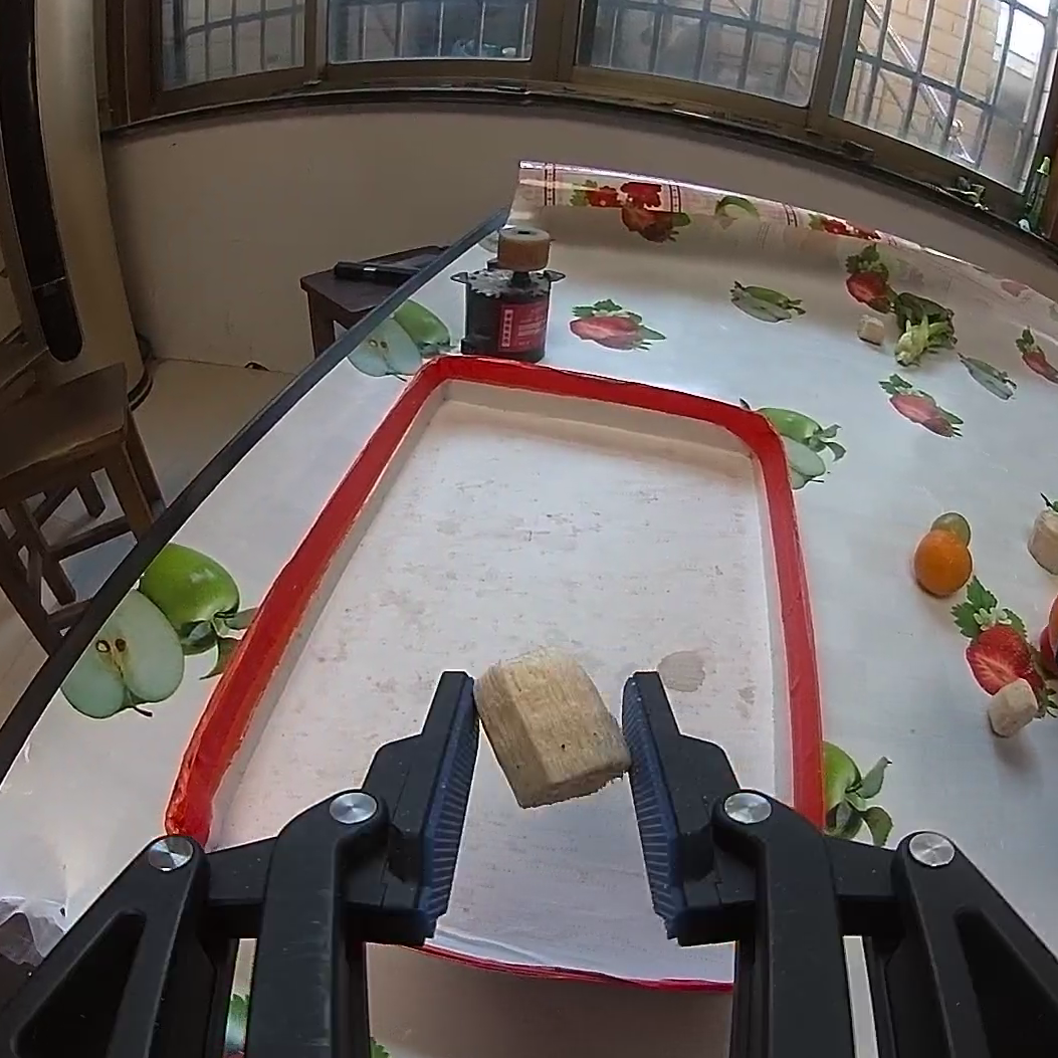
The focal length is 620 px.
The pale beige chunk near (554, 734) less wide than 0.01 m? no
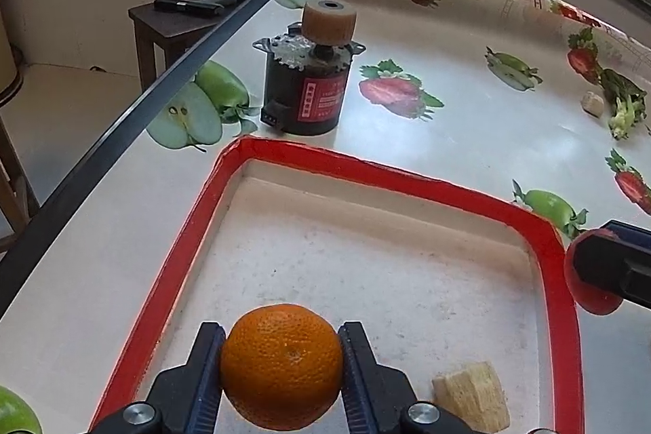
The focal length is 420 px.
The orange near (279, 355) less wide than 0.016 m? no
